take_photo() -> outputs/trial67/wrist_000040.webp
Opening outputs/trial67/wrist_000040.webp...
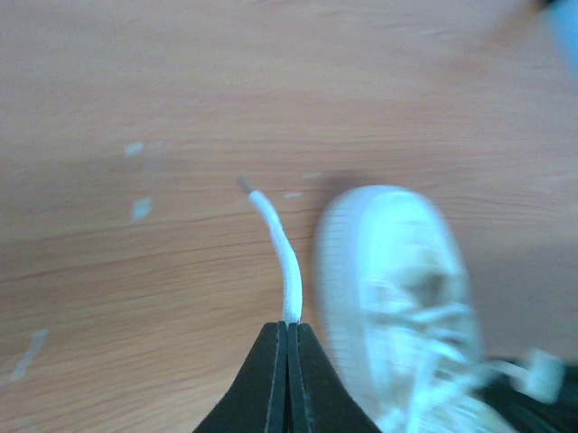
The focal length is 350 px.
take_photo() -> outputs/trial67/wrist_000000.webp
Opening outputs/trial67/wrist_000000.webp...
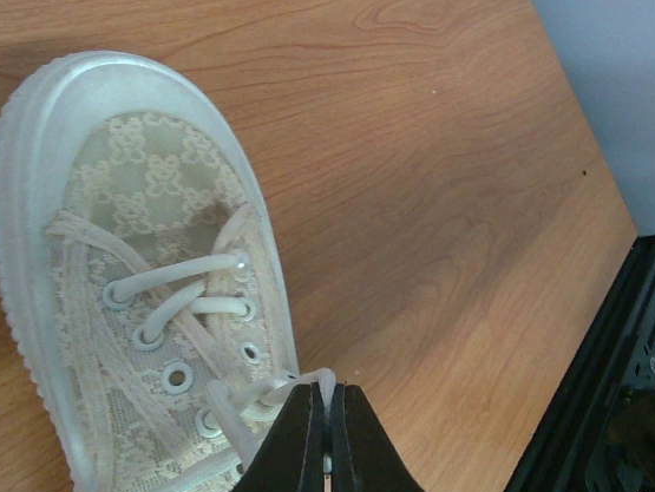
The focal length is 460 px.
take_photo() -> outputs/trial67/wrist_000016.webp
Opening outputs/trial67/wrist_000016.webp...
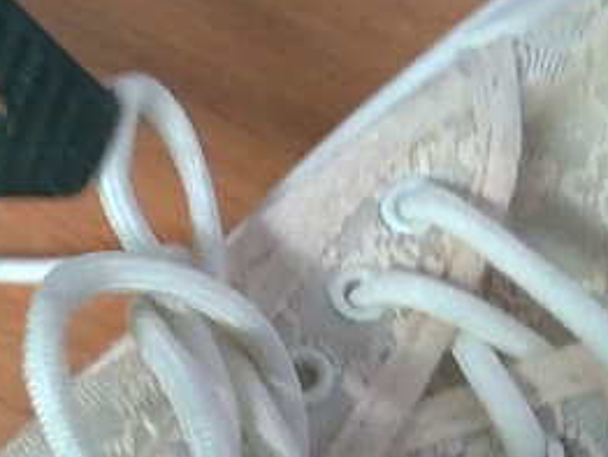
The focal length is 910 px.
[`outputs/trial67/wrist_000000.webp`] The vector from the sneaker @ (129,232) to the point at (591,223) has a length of 48.1 centimeters.
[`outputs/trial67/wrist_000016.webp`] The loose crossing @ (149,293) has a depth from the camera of 11.3 centimeters.
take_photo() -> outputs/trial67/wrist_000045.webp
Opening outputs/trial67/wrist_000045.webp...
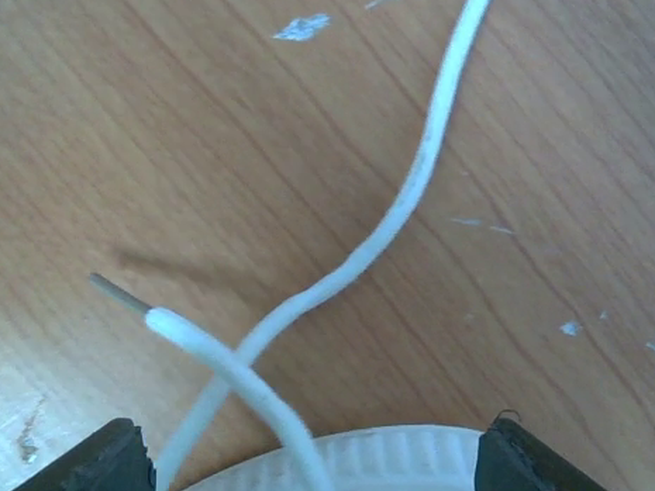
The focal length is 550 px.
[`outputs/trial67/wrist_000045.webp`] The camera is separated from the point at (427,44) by 13.8 centimeters.
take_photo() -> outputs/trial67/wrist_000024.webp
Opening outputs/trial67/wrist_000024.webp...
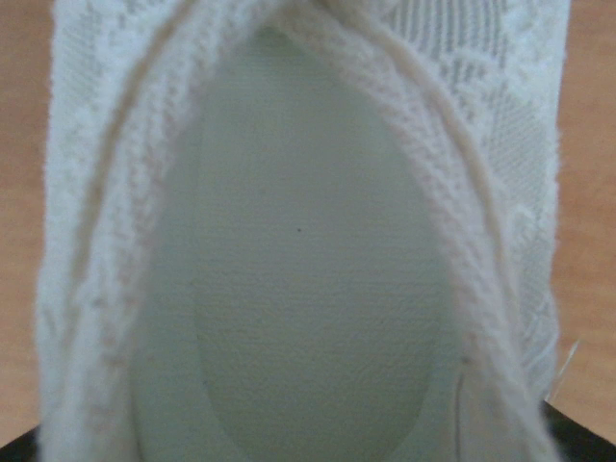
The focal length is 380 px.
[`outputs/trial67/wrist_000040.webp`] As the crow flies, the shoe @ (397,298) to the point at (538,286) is 23.0 centimeters.
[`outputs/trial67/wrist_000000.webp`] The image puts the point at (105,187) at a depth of 14.8 centimeters.
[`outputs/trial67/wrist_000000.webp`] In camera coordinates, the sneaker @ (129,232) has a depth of 14.9 centimeters.
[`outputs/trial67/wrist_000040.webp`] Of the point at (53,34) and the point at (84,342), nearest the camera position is the point at (84,342).
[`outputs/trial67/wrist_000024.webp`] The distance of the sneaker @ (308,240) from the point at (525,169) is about 6.0 centimeters.
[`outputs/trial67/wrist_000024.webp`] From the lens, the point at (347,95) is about 9.2 centimeters away.
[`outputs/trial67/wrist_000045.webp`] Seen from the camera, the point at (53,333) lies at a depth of 12.9 centimeters.
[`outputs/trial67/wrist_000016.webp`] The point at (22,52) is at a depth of 11.5 centimeters.
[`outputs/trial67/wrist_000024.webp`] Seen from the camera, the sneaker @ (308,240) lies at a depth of 9.2 centimeters.
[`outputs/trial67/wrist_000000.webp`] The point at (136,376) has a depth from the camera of 13.4 centimeters.
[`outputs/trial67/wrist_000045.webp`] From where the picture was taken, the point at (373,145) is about 13.7 centimeters away.
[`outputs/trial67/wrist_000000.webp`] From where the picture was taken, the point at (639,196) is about 60.2 centimeters away.
